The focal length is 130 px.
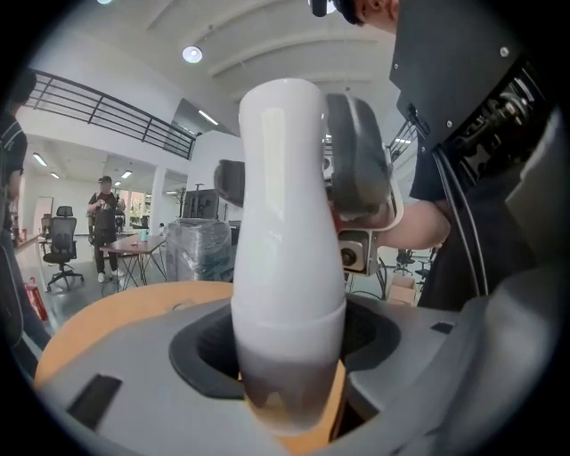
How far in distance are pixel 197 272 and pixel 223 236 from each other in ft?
2.176

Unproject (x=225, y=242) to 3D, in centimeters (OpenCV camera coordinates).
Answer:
(-92.9, 27.5, 200.6)

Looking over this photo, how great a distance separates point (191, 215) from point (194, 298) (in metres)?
3.964

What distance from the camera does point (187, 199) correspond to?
404.5 centimetres

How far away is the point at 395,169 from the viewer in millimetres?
3802

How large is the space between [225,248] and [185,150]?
19.738 ft

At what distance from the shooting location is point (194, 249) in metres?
1.595

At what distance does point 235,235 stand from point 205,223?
0.936 m

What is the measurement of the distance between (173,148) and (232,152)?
3082 mm

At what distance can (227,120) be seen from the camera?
634.3 cm

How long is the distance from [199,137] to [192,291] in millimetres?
6894

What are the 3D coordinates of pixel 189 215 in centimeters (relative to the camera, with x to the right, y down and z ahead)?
(-313.5, -30.8, 386.6)

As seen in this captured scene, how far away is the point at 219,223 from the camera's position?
74.68 inches

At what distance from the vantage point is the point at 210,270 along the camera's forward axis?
1702 millimetres

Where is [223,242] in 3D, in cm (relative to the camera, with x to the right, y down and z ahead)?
(-94.1, 27.0, 196.6)

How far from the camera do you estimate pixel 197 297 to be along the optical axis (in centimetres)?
80.2

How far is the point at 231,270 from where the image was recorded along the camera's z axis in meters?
1.508

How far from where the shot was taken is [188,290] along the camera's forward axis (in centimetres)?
84.2
